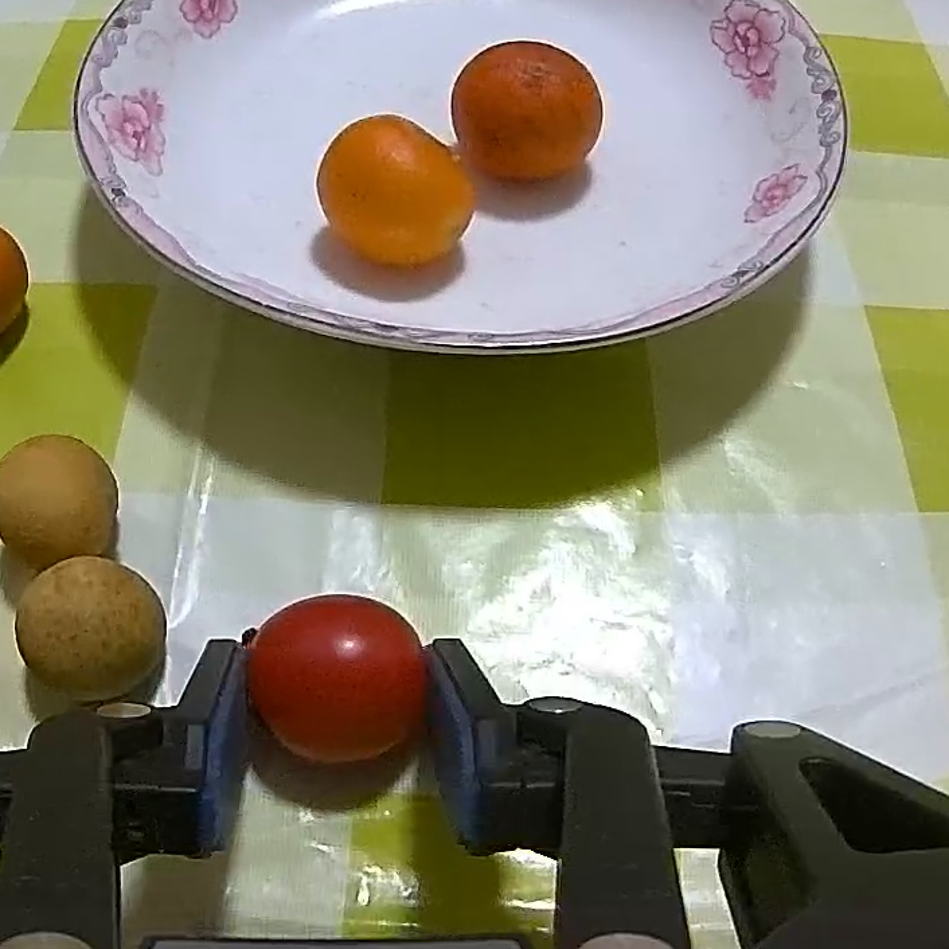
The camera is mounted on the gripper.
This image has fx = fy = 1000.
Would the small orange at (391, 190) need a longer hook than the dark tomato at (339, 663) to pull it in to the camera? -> Yes
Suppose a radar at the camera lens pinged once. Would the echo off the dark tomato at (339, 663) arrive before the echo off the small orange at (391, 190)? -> Yes
